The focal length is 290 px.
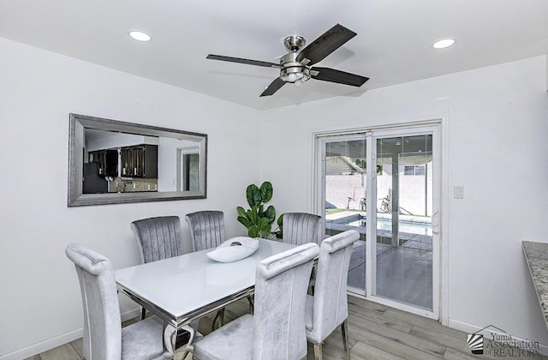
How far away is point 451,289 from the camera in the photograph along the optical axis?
2770 millimetres

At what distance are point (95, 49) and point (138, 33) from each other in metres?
0.54

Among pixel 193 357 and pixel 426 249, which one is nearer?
pixel 193 357

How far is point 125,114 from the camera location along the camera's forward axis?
2816 millimetres

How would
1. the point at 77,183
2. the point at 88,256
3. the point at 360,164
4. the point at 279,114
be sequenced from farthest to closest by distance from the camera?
the point at 279,114
the point at 360,164
the point at 77,183
the point at 88,256

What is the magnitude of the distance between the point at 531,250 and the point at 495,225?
0.41 m

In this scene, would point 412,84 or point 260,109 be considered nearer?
point 412,84

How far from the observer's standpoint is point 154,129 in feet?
9.92

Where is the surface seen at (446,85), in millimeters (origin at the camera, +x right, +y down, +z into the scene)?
(1687, -925, 2805)

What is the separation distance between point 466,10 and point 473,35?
1.29ft

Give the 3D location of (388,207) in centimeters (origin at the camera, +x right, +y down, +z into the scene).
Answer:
(131, 32, 329)

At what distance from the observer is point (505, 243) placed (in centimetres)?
251

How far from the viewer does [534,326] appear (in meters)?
2.38

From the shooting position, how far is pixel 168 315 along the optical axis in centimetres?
144

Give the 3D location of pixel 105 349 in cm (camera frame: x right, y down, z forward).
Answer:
(-82, 83, 140)

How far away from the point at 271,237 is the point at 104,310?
113 inches

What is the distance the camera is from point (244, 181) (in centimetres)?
412

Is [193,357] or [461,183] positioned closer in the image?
[193,357]

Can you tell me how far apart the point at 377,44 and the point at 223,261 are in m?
2.04

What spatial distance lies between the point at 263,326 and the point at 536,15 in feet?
7.97

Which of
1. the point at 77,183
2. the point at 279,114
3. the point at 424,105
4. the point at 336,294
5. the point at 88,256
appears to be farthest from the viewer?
the point at 279,114

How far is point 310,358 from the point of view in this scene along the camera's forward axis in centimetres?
225

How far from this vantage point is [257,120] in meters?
4.32
